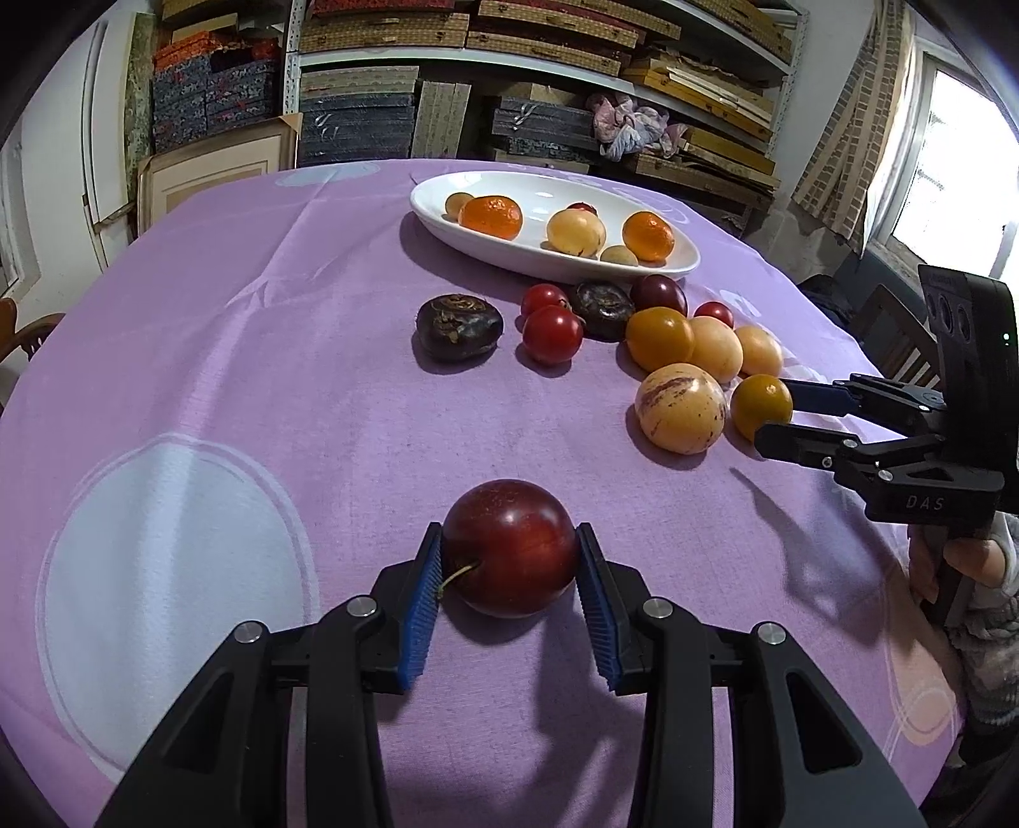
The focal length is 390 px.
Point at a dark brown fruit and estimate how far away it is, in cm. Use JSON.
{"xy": [458, 326], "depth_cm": 17.7}
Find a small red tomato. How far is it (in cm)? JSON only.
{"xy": [553, 334], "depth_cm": 18.7}
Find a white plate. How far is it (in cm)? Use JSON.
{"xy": [539, 197], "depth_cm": 37.6}
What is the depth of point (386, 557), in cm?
12.3
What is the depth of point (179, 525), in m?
0.11
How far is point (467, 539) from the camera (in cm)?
9.6
